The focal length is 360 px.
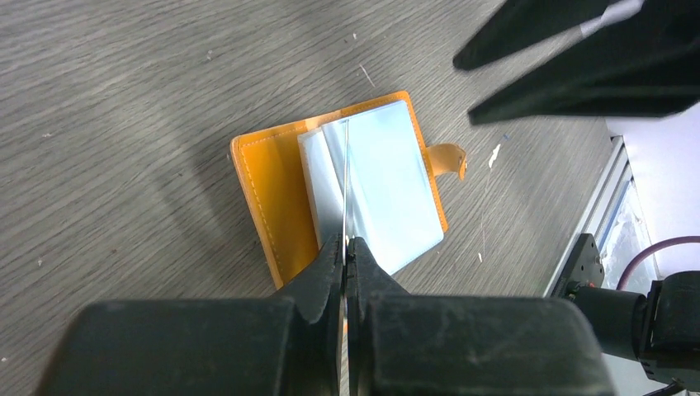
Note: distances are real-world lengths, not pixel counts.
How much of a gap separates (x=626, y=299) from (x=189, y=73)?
402mm

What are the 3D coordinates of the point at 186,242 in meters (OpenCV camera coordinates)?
(-0.071, 0.018, 0.155)

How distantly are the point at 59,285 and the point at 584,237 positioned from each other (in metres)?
0.48

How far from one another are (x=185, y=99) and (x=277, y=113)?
0.04 meters

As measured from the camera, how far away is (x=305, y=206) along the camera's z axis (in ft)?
0.54

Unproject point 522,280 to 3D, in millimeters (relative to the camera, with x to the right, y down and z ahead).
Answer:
(161, 75, 332)

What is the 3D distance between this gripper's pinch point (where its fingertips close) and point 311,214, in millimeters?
24

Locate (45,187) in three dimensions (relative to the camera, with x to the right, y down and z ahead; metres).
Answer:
(-0.109, -0.005, 0.127)

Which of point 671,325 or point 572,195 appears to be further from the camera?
point 572,195

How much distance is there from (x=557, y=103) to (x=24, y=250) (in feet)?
0.68

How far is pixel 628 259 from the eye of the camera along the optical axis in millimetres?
514

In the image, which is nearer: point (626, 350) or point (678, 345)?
point (678, 345)

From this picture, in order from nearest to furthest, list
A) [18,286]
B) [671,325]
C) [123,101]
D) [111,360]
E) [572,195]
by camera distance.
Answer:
[111,360], [18,286], [123,101], [671,325], [572,195]

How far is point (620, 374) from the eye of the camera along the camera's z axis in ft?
1.48

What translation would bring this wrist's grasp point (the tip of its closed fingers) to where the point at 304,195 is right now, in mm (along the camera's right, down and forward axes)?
(-19, -20, 15)

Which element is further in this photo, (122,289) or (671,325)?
(671,325)

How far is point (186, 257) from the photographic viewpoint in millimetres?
155

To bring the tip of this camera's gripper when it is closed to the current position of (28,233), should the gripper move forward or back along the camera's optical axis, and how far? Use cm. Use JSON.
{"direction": "back", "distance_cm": 2.6}

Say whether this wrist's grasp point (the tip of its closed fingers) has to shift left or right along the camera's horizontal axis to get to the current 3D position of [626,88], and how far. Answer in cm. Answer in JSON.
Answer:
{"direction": "right", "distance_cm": 10.5}

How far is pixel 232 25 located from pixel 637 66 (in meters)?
0.16

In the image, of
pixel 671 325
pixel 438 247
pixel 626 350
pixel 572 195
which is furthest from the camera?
pixel 572 195

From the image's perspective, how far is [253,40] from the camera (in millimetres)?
178

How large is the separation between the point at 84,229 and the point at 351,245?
3.97 inches

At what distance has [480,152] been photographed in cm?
29.8

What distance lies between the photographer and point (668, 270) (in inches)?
23.68

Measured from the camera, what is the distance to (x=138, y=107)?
0.15 m

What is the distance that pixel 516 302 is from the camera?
0.03 meters
